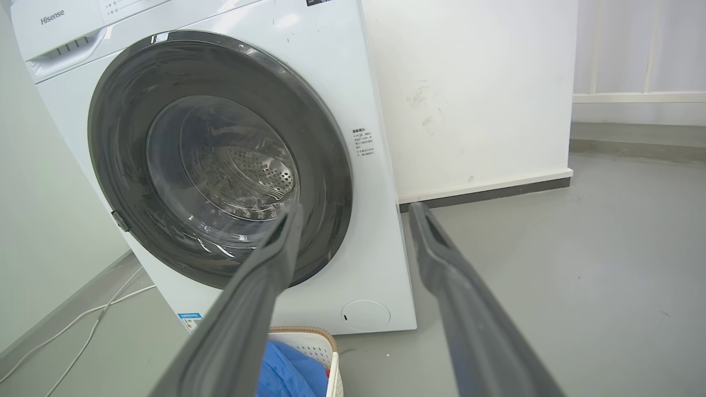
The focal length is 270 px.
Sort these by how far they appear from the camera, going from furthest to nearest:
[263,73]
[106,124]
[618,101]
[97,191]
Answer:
[618,101] > [97,191] > [106,124] > [263,73]

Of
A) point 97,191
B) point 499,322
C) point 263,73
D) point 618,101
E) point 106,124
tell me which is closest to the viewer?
point 499,322

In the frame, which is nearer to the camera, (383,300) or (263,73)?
(263,73)

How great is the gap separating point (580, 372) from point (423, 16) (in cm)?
99.4

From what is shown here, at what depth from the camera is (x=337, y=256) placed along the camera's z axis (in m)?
0.555

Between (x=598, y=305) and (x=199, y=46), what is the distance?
0.939 meters

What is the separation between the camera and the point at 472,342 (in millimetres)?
62

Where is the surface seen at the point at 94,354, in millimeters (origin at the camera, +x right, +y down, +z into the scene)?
(-834, 518, 837)

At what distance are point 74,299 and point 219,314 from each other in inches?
59.85

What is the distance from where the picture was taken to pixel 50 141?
1.028m

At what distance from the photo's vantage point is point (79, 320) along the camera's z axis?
3.340 ft

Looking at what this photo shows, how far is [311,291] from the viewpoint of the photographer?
23.97 inches

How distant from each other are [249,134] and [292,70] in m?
0.162

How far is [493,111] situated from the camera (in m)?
0.950

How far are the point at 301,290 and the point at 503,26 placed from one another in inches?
38.40

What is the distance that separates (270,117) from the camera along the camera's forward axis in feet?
1.373

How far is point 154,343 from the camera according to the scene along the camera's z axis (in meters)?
0.829

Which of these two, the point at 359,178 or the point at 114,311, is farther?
the point at 114,311

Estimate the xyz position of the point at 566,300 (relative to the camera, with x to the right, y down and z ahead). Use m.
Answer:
(0.522, 0.253, 0.638)

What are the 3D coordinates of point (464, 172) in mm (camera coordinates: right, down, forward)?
(445, -93, 1063)

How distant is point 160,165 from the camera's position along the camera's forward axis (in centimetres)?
53.7

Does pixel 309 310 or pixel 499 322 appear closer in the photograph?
pixel 499 322

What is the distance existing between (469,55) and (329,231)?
0.785 meters
